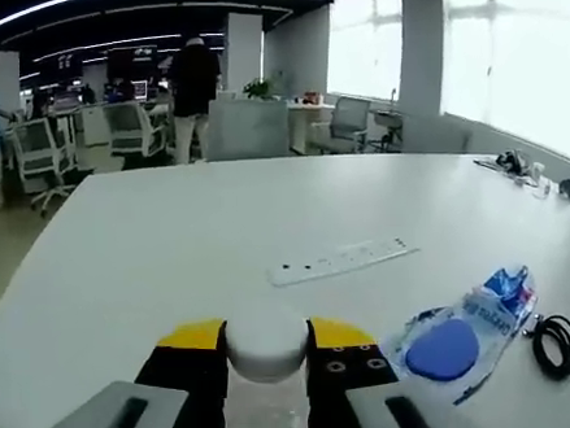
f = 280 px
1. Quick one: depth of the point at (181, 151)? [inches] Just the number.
90.2
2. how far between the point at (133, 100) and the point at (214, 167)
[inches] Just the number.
75.2
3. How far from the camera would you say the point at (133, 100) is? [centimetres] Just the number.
205.9
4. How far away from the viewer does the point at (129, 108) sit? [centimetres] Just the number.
206.3
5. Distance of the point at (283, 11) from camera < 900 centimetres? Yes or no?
yes
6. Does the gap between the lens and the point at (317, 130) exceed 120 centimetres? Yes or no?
yes
